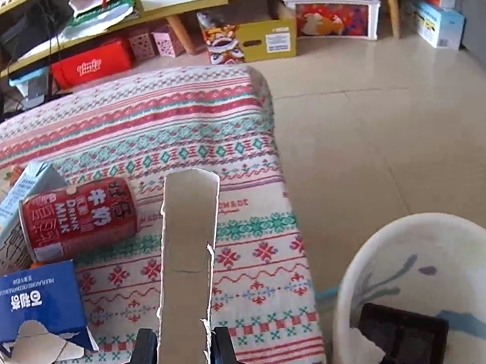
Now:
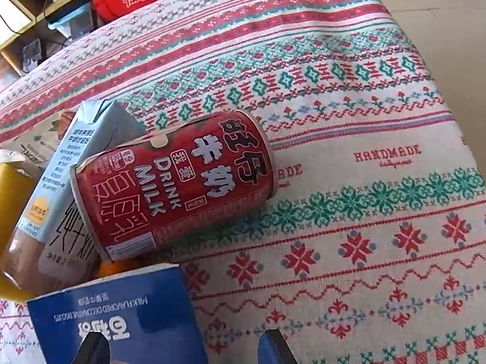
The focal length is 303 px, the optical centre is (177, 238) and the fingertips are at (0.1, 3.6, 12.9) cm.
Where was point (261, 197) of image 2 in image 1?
[129, 229]
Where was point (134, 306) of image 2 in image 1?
[46, 284]
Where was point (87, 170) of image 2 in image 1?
[29, 203]
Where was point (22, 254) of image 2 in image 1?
out of view
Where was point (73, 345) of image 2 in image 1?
[6, 308]
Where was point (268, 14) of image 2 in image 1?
[168, 107]
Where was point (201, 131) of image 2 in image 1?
[97, 186]
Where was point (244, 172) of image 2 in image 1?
[117, 212]
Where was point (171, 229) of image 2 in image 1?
[72, 242]
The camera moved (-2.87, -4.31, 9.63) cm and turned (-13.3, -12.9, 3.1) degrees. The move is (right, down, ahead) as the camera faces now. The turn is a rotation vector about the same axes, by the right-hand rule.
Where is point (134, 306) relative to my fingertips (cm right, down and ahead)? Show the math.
Same point in image 1: (46, 284)
Lens distortion: significant, but it mostly cancels in the depth
Without the rotation = (46, 284) rotated by (13.3, 12.9, -3.1) degrees = (123, 217)
Disparity in y = 217 - 306 = -89 px
Pixels from centre = 217 - 238 = -21 px
Depth = (focal length * move down - pixels from centre * move ahead) / disparity = (303 * (-4.31) - (-21) * 9.63) / (-89) = (-1305.93 - (-202.23)) / (-89) = -1103.7 / (-89) = 12.4 cm
Right of the camera = (x - centre x) * depth / focal length = (134 - 177) * 12.4 / 303 = -1.8 cm
Down from the camera = (y - centre y) * depth / focal length = (306 - 238) * 12.4 / 303 = 2.8 cm
From the fingertips = (right, down, depth) - fingertips = (-1.8, 2.8, 12.4) - (0.1, 3.6, 12.9) = (-1.9, -0.8, -0.5) cm
Between the fingers? yes
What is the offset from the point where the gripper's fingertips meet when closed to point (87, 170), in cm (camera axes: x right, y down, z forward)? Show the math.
Same point in image 1: (29, 203)
Lens distortion: significant, but it mostly cancels in the depth
Without the rotation = (29, 203) rotated by (13.3, 12.9, -3.1) degrees = (98, 140)
Disparity in y = 140 - 170 = -30 px
Pixels from centre = 140 - 238 = -98 px
Depth = (focal length * move down - pixels from centre * move ahead) / disparity = (303 * (-4.31) - (-98) * 9.63) / (-30) = (-1305.93 - (-943.74)) / (-30) = -362.19 / (-30) = 12.1 cm
Right of the camera ≈ -3.8 cm
Down from the camera ≈ -2.9 cm
From the fingertips = (right, down, depth) - fingertips = (-3.8, -2.9, 12.1) - (0.1, 3.6, 12.9) = (-3.9, -6.5, -0.8) cm
Between the fingers? no
